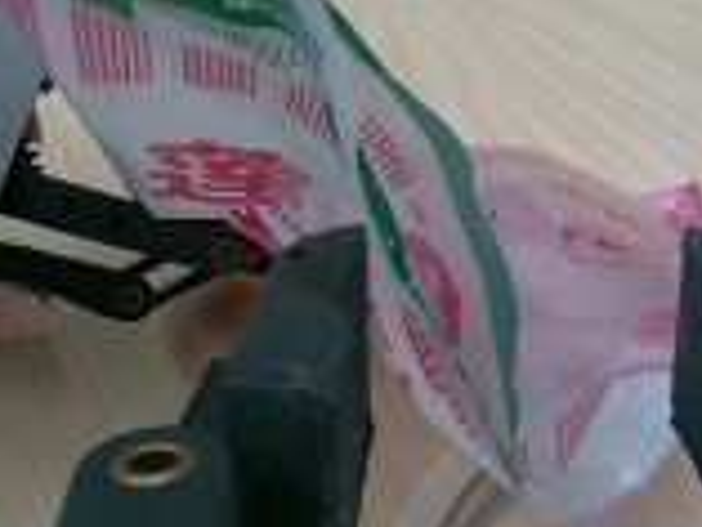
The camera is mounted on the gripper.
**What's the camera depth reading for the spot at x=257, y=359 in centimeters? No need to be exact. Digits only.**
8

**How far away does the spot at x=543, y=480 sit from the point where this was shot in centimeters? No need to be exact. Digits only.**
15

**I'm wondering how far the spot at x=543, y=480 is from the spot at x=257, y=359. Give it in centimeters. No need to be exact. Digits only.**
8

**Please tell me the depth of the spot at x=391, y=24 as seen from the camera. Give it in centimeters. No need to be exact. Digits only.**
37

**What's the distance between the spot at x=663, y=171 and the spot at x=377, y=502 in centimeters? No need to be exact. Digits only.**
13

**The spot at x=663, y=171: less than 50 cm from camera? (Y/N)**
Y.

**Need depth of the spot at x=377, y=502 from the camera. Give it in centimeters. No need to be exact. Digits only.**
24

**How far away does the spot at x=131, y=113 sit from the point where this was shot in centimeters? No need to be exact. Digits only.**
15

